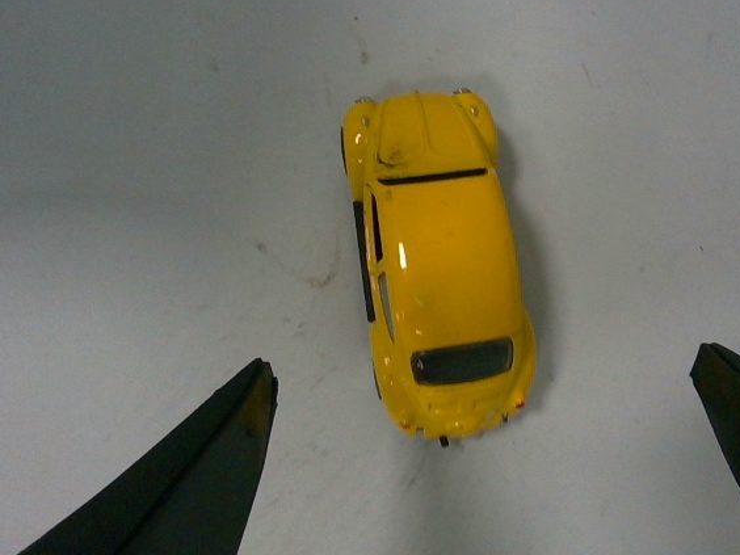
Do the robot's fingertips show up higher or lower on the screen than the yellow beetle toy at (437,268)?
In the picture, the robot's fingertips appear lower than the yellow beetle toy at (437,268).
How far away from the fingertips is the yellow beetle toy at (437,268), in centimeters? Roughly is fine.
Around 3 centimeters, I'd say.
